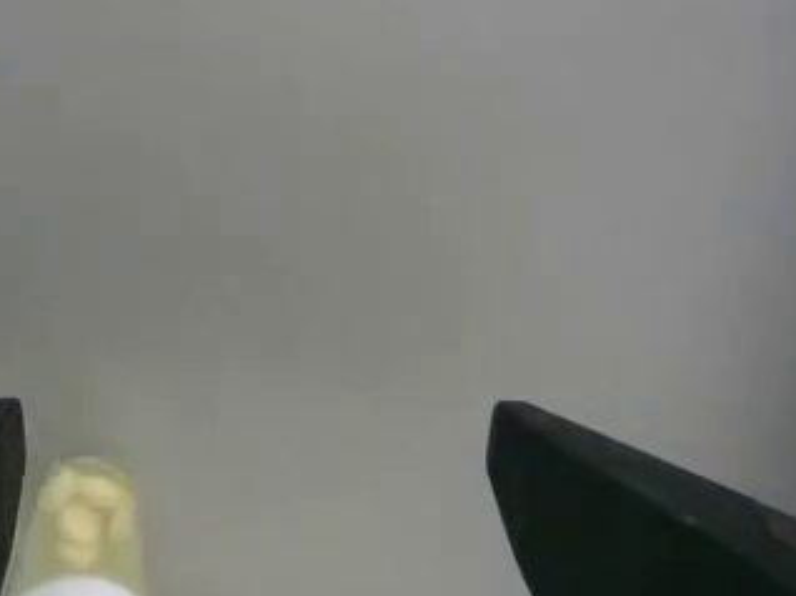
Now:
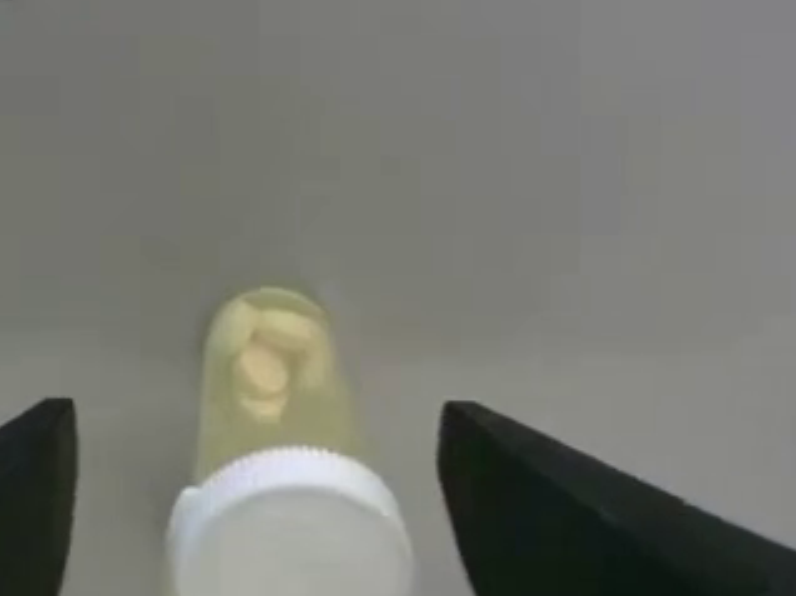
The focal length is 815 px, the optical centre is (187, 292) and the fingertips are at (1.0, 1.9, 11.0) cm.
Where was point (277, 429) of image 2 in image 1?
[89, 570]
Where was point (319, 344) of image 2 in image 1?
[125, 504]
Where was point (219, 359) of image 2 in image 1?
[46, 513]
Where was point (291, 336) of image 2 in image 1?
[104, 497]
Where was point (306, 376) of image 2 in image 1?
[114, 528]
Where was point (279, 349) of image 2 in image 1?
[94, 506]
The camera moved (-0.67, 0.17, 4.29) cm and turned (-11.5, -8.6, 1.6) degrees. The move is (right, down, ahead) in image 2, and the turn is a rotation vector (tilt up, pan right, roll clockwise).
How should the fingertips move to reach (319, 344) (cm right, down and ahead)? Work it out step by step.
Match in image 1: (125, 504)
Lens distortion: small
With the camera's turn undone = (125, 504) rotated by (11.5, 8.6, -1.6) degrees = (251, 336)
Shift in x = 251 - 319 = -68 px
Pixels from centre = 251 - 187 = 64 px
Depth = (focal length * move right - pixels from centre * move ahead) / shift = (815 * (-0.67) - 64 * 4.29) / (-68) = (-546.05 - 274.56) / (-68) = -820.61 / (-68) = 12.1 cm
Right of the camera = (x - centre x) * depth / focal length = (319 - 187) * 12.1 / 815 = 2.0 cm
Down from the camera = (y - centre y) * depth / focal length = (344 - 292) * 12.1 / 815 = 0.8 cm
From the fingertips = (right, down, depth) - fingertips = (2.0, 0.8, 12.1) - (1.0, 1.9, 11.0) = (1.0, -1.1, 1.1) cm
If I closed now, would that point be between the fingertips? maybe
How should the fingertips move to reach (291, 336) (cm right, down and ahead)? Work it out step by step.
Match in image 1: (104, 497)
Lens distortion: small
With the camera's turn undone = (104, 497) rotated by (11.5, 8.6, -1.6) degrees = (231, 329)
Shift in x = 231 - 291 = -60 px
Pixels from centre = 231 - 187 = 44 px
Depth = (focal length * move right - pixels from centre * move ahead) / shift = (815 * (-0.67) - 44 * 4.29) / (-60) = (-546.05 - 188.76) / (-60) = -734.81 / (-60) = 12.2 cm
Right of the camera = (x - centre x) * depth / focal length = (291 - 187) * 12.2 / 815 = 1.6 cm
Down from the camera = (y - centre y) * depth / focal length = (336 - 292) * 12.2 / 815 = 0.7 cm
From the fingertips = (right, down, depth) - fingertips = (1.6, 0.7, 12.2) - (1.0, 1.9, 11.0) = (0.6, -1.2, 1.2) cm
If I closed now, would that point be between the fingertips? no
